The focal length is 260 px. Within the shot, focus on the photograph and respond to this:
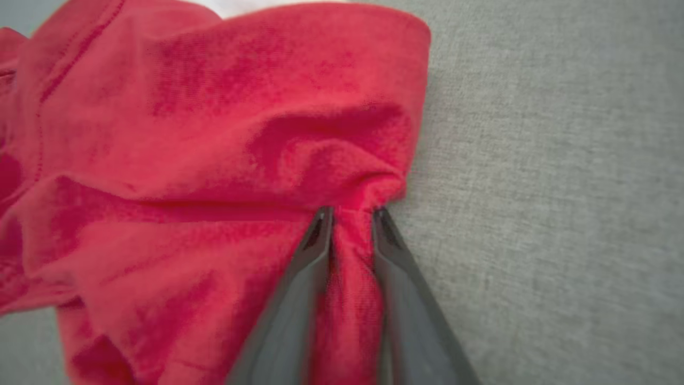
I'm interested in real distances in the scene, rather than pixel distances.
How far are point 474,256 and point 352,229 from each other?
1.57 inches

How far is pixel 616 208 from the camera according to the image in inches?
3.03

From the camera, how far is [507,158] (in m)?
0.094

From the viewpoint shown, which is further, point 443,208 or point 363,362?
point 443,208

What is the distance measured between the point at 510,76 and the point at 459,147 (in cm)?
4.4

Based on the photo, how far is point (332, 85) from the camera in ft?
0.301

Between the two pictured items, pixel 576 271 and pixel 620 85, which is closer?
pixel 576 271

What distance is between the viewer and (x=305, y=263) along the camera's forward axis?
0.074 m

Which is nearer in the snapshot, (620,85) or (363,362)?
(363,362)

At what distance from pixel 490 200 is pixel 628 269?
4.0 cm

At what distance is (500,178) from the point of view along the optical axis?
3.59 inches

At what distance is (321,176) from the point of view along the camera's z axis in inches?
3.72

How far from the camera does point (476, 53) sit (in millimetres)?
125

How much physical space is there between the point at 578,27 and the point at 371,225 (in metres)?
0.139

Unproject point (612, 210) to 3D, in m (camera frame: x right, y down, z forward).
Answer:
(0.083, 0.006, 0.077)

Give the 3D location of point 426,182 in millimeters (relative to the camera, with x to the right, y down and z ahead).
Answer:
(32, -4, 98)

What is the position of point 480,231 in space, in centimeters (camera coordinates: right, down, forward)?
(4.5, 1.3, 8.5)

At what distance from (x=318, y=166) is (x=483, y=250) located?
0.061m

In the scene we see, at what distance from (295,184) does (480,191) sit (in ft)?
0.212

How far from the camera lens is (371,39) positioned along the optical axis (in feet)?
0.289

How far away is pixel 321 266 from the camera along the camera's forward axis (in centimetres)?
7.6
